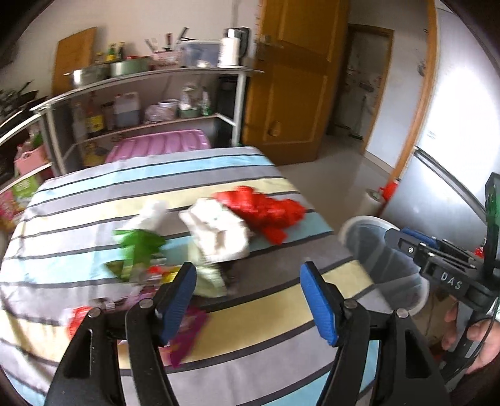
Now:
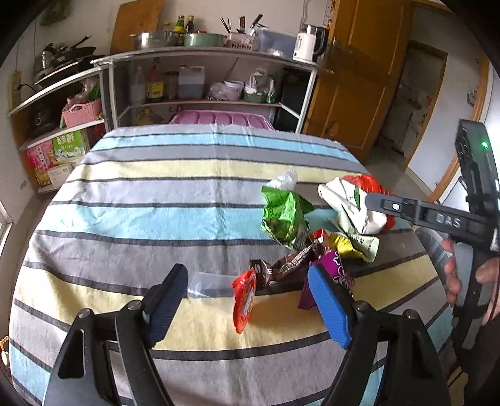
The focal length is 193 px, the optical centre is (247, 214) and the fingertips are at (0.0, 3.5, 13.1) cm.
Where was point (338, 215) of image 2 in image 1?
[188, 244]
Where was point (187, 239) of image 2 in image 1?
[71, 281]
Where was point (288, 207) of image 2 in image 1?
[129, 247]
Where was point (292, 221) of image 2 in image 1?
[130, 260]
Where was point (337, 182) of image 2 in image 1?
[201, 203]
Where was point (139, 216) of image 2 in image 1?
[49, 265]
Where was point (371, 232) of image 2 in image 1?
[227, 259]
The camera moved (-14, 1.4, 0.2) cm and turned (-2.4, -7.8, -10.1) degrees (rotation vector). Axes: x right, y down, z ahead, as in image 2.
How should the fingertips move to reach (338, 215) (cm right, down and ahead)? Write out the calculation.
Match in image 1: (188, 244)
Lens distortion: small
With the camera's turn undone = (188, 244) rotated by (2.4, 7.8, 10.1) degrees = (212, 227)
Shift in x = 212 - 338 = -126 px
Pixels from centre = 212 - 247 = -35 px
Depth = (focal length · move right - pixels from centre · move ahead) / shift = (193 · (-14) - (-35) · 0.2) / (-126) = (-2702 - (-7)) / (-126) = -2695 / (-126) = 21.4 cm
Right of the camera ≈ 11.1 cm
Down from the camera ≈ 0.1 cm
From the fingertips = (right, down, depth) - fingertips = (11.1, 0.1, 21.4) - (0.0, 3.5, 13.1) = (11.1, -3.4, 8.3) cm
Between the fingers? no
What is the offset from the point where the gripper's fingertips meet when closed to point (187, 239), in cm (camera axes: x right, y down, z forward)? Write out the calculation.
Match in image 1: (71, 281)
Lens distortion: too large to triangulate
Depth ≈ 17.8 cm
Right of the camera ≈ -5.8 cm
Down from the camera ≈ 2.3 cm
From the fingertips = (right, down, depth) - fingertips = (-5.8, 2.3, 17.8) - (0.0, 3.5, 13.1) = (-5.8, -1.2, 4.7) cm
Between the fingers? no
